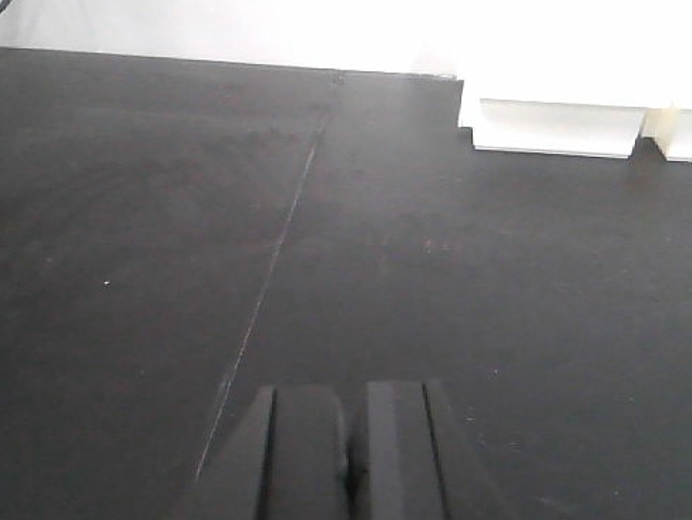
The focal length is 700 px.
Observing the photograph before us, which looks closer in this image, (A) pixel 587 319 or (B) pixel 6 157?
(A) pixel 587 319

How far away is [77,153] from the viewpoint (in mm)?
571

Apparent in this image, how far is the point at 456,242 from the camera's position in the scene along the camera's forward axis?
0.467m

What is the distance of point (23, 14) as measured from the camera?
2.620 feet

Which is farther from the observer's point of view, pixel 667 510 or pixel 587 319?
pixel 587 319

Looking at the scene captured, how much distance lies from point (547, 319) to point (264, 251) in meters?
0.179

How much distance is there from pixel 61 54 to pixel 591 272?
0.631m

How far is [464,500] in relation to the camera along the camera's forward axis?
0.270 ft

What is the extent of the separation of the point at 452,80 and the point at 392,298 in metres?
0.419

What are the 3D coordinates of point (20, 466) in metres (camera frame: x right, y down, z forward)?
(-0.138, 0.088, 0.301)

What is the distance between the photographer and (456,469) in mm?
88

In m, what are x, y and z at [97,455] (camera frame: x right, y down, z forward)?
(-0.108, 0.085, 0.307)

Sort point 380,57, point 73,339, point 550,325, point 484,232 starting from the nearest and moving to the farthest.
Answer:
1. point 73,339
2. point 550,325
3. point 484,232
4. point 380,57

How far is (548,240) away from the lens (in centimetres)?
47.5

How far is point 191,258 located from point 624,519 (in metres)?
0.281

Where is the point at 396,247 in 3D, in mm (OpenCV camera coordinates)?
(33, -9, 461)

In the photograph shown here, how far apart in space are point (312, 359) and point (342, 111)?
14.23 inches

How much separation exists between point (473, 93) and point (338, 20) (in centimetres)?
25.9

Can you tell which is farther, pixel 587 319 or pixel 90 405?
pixel 587 319

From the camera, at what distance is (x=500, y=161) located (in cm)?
58.2

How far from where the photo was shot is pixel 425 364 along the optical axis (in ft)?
1.194

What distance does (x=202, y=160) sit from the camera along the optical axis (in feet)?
1.860

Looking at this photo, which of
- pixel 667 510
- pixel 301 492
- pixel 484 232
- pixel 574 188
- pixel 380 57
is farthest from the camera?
pixel 380 57
